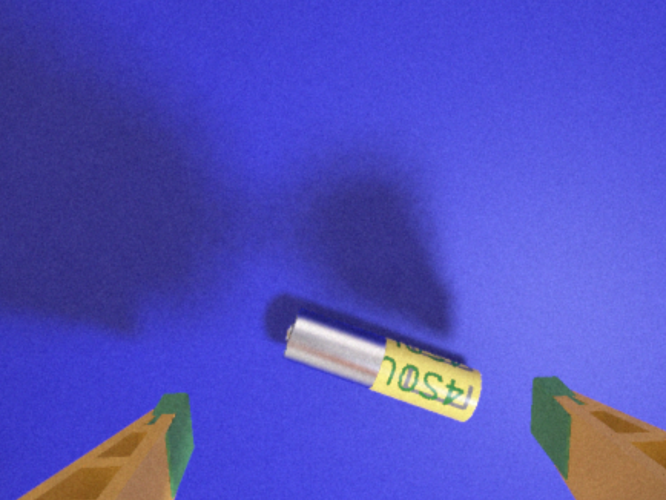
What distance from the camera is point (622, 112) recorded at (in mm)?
176

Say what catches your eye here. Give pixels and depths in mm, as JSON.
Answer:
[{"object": "battery", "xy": [382, 365], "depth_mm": 175}]

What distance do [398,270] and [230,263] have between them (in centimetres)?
5.9

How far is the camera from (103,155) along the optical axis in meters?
0.184

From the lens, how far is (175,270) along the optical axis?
0.190 m

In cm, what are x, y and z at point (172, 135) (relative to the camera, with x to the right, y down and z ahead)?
(-5.4, -3.9, 18.2)

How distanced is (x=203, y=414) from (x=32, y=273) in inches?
3.14

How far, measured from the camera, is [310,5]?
0.174m

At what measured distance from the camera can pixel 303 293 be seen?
0.623 ft

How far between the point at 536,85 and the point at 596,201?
0.143 feet

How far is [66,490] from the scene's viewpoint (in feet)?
0.330

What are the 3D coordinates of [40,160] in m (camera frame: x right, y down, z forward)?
(-0.101, -0.031, 0.185)

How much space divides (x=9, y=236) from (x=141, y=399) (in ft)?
0.246

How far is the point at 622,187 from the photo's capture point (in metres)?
0.180

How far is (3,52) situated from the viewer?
0.180 m
